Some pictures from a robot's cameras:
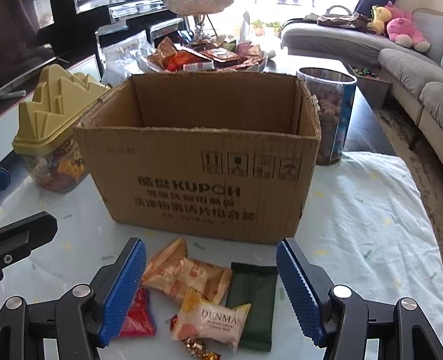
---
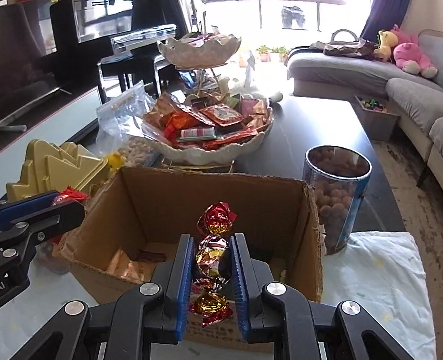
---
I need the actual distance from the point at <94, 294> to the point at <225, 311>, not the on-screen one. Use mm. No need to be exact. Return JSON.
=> {"value_mm": 193}
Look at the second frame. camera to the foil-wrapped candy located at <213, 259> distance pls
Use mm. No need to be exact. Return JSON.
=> {"value_mm": 109}
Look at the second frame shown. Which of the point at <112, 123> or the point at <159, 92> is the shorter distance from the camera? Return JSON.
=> {"value": "point at <112, 123>"}
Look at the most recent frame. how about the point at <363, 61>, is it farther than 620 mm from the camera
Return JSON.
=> {"value": true}
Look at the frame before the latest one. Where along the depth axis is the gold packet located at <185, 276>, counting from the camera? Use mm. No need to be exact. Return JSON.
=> {"value_mm": 217}
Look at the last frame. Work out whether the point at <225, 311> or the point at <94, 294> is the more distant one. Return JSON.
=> {"value": "point at <94, 294>"}
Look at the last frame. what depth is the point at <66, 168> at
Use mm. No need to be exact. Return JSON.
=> {"value_mm": 341}
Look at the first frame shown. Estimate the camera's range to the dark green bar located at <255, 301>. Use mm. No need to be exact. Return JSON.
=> {"value_mm": 223}
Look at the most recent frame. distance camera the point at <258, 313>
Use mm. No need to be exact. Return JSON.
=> {"value_mm": 72}
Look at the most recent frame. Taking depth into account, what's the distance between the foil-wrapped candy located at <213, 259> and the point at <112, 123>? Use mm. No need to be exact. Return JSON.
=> {"value_mm": 483}
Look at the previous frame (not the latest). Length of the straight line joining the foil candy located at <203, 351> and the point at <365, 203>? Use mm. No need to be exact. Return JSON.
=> {"value_mm": 285}
